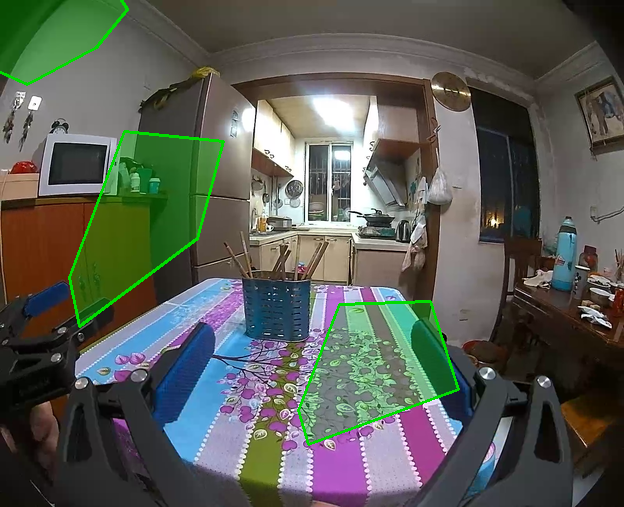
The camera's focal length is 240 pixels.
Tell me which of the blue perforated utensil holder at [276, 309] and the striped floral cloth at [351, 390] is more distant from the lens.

blue perforated utensil holder

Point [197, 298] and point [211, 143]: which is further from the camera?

point [211, 143]

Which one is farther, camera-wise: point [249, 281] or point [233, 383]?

point [249, 281]

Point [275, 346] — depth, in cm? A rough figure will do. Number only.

48

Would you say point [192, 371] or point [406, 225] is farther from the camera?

point [406, 225]

